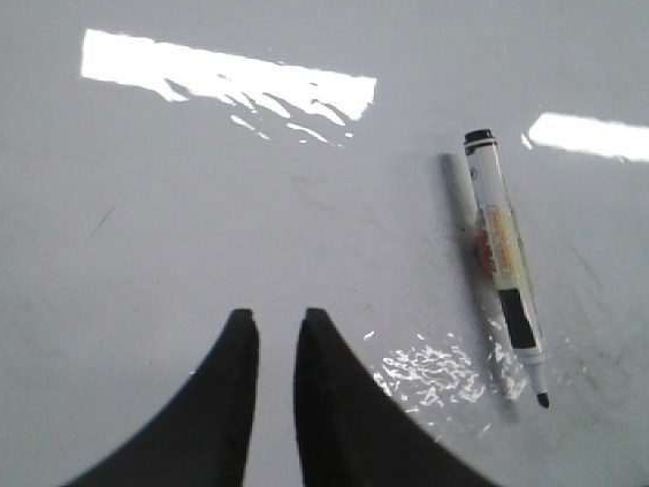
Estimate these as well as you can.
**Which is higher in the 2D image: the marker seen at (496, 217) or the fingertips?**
the marker seen at (496, 217)

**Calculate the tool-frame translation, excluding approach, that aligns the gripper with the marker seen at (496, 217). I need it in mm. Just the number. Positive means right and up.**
108, -40

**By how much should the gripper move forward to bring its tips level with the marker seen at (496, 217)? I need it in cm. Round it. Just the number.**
16

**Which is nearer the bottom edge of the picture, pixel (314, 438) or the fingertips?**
pixel (314, 438)

